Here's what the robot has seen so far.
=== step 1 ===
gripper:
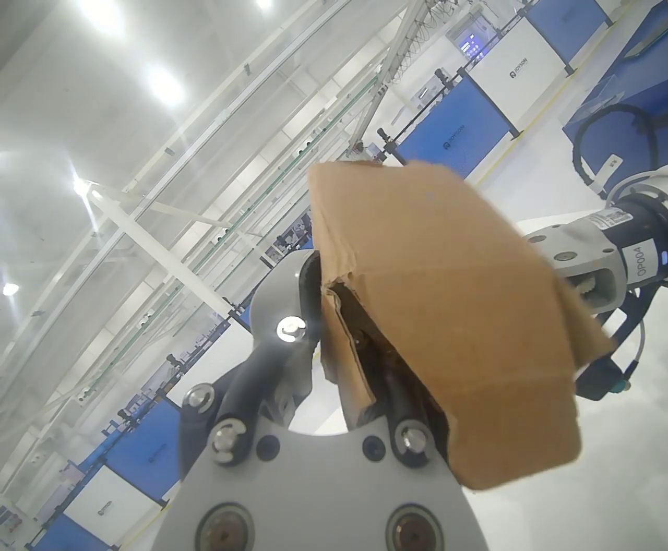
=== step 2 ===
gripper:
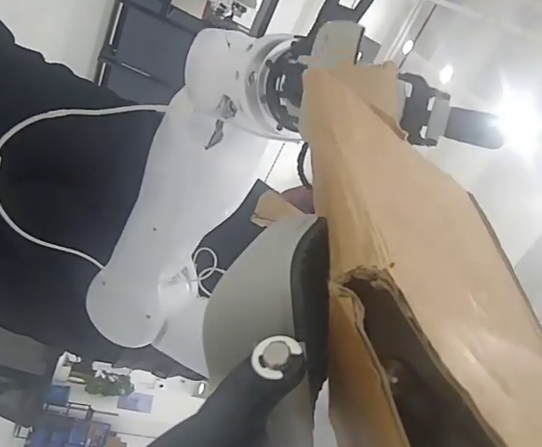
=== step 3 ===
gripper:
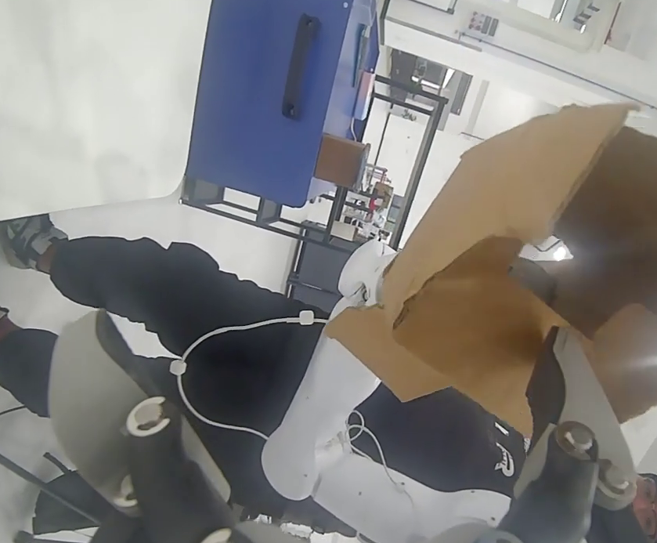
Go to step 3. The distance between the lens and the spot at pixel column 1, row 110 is 0.28 metres.
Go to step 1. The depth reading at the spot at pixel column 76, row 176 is 3.41 metres.
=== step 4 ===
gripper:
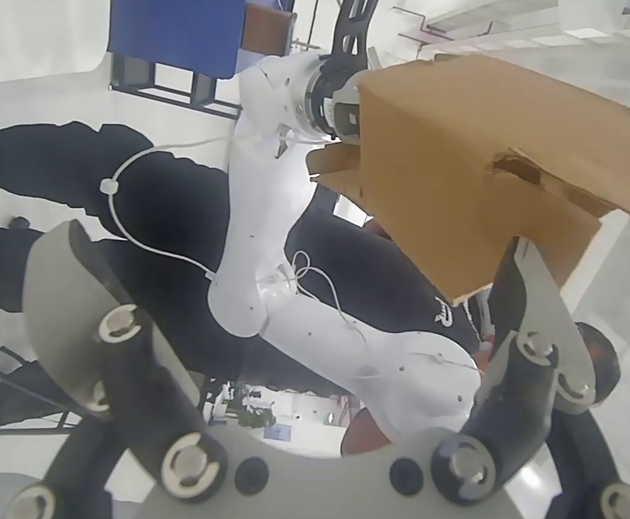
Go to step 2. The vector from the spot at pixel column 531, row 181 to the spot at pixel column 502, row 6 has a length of 2.66 metres.
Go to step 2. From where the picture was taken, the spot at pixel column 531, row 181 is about 5.23 metres away.
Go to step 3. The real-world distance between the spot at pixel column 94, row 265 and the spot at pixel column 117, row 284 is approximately 0.09 metres.
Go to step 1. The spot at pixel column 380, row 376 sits 0.08 metres from the camera.
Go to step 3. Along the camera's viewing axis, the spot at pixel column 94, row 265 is 0.91 metres out.
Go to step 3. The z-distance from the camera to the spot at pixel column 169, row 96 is 0.47 metres.
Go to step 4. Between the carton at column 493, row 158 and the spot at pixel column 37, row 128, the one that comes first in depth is the carton at column 493, row 158.
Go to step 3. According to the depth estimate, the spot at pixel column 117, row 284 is 0.88 metres from the camera.
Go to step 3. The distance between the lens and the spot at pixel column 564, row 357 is 0.10 metres.
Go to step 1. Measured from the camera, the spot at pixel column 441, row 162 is 3.12 metres away.
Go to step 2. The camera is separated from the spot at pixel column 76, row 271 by 0.68 metres.
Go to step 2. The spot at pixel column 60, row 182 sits 0.71 metres from the camera.
